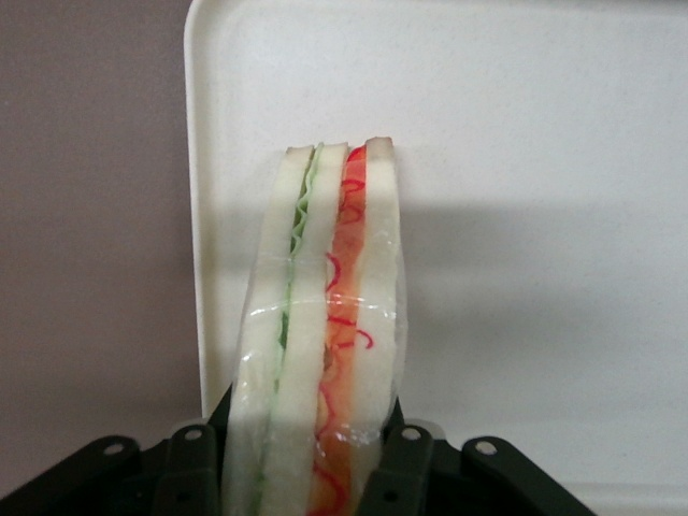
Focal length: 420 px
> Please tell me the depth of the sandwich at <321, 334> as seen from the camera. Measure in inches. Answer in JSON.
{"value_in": 4.9}
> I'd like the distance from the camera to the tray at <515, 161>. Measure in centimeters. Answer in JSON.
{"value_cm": 18.7}
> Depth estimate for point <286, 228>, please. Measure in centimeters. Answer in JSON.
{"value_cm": 14.4}
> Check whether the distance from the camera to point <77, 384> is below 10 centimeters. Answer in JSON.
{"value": false}
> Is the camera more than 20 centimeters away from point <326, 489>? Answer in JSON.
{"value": false}
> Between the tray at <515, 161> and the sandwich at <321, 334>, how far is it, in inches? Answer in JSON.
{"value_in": 4.9}
